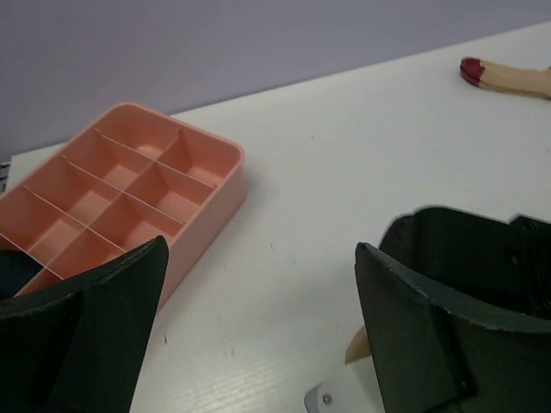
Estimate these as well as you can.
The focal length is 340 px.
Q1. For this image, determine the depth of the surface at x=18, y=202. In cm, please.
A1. Approximately 42.0 centimeters.

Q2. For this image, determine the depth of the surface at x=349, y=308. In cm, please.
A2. Approximately 38.5 centimeters.

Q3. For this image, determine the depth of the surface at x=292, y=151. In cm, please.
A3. Approximately 53.1 centimeters.

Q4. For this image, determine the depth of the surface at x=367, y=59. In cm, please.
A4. Approximately 63.6 centimeters.

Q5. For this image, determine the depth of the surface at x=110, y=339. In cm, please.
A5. Approximately 9.9 centimeters.

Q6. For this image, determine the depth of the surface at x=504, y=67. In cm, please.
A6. Approximately 59.4 centimeters.

